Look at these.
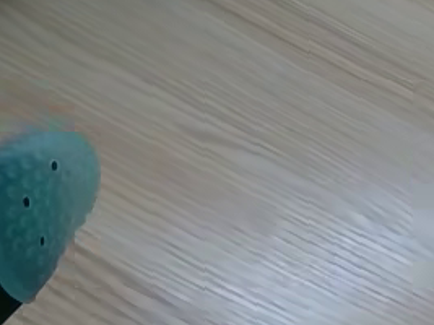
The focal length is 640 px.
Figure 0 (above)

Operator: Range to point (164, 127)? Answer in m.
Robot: Approximately 0.326 m.
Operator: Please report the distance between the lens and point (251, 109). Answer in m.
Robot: Approximately 0.340 m.
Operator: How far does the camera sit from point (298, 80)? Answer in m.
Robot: Approximately 0.356 m.
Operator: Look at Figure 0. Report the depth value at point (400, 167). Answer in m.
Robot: Approximately 0.339 m.
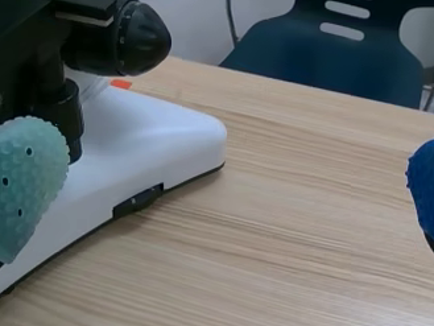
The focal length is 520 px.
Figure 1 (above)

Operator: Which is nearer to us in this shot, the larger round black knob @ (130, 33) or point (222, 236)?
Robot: The larger round black knob @ (130, 33).
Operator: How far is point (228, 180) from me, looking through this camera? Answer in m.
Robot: Approximately 0.417 m.
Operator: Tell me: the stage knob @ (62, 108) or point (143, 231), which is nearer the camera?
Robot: The stage knob @ (62, 108).
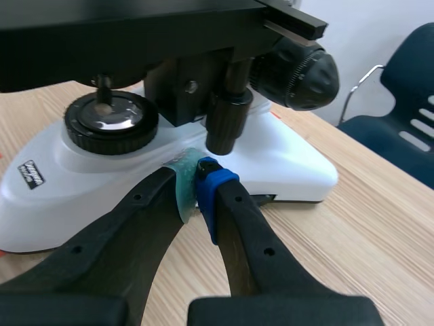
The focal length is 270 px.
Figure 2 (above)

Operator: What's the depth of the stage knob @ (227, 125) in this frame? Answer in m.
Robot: Approximately 0.169 m.
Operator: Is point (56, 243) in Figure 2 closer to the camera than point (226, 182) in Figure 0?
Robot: Yep.
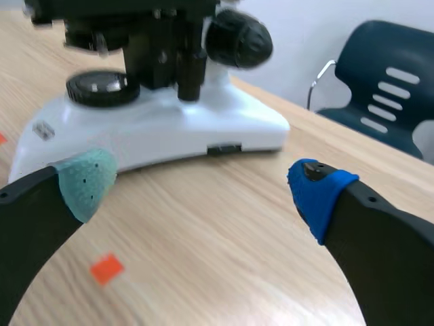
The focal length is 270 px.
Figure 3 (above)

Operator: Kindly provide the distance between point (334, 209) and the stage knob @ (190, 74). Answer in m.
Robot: Approximately 0.179 m.
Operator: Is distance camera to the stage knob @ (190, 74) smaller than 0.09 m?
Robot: Nope.
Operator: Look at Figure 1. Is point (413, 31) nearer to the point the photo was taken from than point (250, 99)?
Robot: Nope.
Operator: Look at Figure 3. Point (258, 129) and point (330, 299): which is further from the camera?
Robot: Point (258, 129).
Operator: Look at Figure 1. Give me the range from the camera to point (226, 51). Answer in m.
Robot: Approximately 1.350 m.
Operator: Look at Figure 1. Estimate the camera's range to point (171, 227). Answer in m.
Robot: Approximately 0.378 m.
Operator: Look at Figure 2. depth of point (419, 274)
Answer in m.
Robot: Approximately 0.244 m.
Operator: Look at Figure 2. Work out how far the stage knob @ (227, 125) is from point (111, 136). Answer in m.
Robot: Approximately 0.078 m.
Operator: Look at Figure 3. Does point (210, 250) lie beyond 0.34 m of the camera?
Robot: Nope.
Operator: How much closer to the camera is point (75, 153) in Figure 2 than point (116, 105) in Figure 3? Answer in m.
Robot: 0.059 m.
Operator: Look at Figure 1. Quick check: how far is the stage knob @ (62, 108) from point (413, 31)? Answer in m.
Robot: Approximately 1.396 m.
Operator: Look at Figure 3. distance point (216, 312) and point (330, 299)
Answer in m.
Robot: Approximately 0.091 m.
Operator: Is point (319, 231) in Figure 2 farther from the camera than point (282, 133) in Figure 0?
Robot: Nope.
